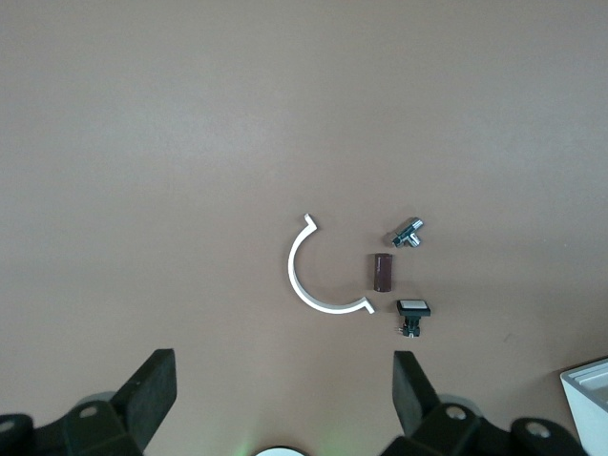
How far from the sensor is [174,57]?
0.604m

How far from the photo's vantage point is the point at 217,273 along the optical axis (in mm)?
650

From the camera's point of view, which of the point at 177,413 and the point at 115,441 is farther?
the point at 177,413

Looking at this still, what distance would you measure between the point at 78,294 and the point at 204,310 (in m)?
0.233

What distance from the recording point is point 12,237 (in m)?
0.660

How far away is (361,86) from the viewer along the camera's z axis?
0.596 m

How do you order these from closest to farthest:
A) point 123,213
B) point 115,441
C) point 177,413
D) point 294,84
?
1. point 115,441
2. point 294,84
3. point 123,213
4. point 177,413

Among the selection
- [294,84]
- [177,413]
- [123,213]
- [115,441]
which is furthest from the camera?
[177,413]

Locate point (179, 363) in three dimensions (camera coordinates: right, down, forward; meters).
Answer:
(-0.229, 0.251, 0.677)

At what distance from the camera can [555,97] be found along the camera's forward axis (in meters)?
0.583

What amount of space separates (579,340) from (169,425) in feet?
2.498

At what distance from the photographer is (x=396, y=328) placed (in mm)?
647

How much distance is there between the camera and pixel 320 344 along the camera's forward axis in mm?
658

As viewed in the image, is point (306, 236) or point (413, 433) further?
point (306, 236)

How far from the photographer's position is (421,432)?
103mm

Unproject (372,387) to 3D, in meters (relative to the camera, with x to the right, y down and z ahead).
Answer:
(0.125, 0.290, 0.665)

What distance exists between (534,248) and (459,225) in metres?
0.133

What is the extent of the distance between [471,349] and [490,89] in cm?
44.1

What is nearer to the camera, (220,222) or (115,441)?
(115,441)

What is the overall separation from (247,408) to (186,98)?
0.562 metres

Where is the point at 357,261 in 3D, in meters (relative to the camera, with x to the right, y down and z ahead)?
(0.092, 0.058, 0.635)

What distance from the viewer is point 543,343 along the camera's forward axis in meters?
0.637

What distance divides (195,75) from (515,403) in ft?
2.615
